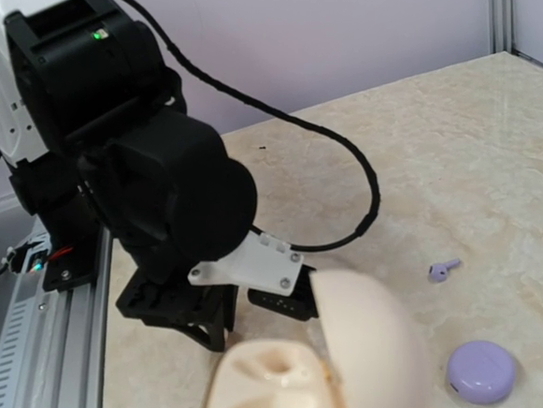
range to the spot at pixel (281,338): 40 cm
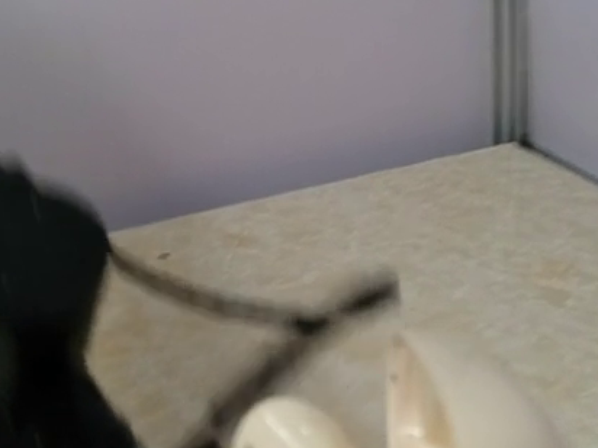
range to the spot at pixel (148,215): 86 cm
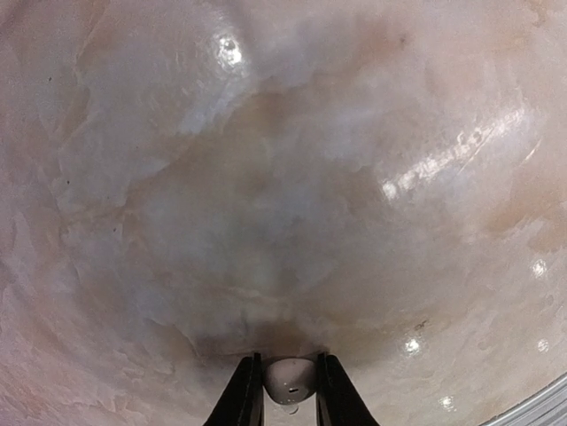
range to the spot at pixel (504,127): 6 cm
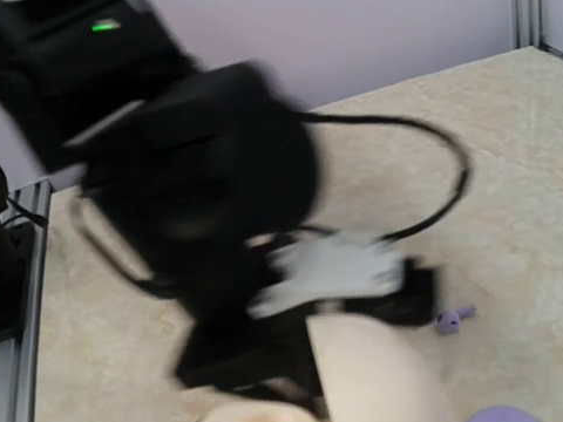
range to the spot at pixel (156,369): 45 cm
